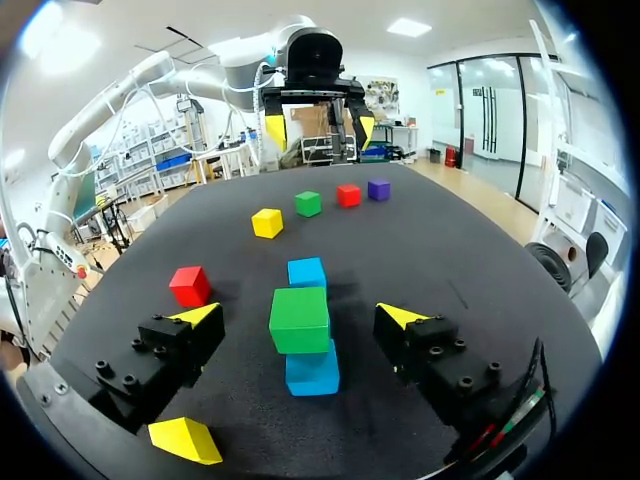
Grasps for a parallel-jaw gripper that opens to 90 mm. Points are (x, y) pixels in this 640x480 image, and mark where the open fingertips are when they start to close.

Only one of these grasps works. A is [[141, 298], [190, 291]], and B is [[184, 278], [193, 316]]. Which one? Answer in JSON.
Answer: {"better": "B", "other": "finger_hits_object"}

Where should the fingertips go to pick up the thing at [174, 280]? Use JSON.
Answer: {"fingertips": [[165, 301], [222, 294]]}

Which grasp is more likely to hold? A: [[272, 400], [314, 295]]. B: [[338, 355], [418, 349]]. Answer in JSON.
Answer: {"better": "A", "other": "finger_hits_object"}

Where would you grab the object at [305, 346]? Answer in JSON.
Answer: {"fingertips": [[263, 352], [350, 340]]}

